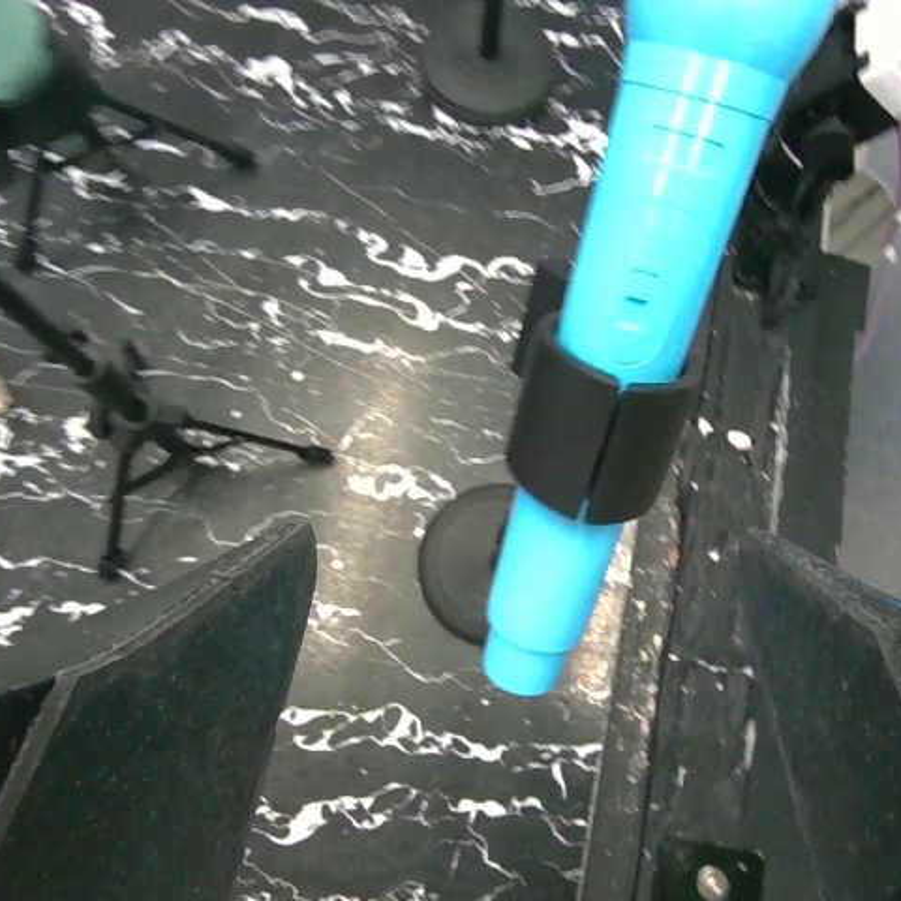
### Based on the image, should the gripper go right or left to steer clear of the slim black tripod stand at 128,417?
A) right
B) left
A

### Would the fingertips go beyond being level with the slim black tripod stand at 128,417 if the gripper moved 0.1 m the way it points?
A) Yes
B) No
B

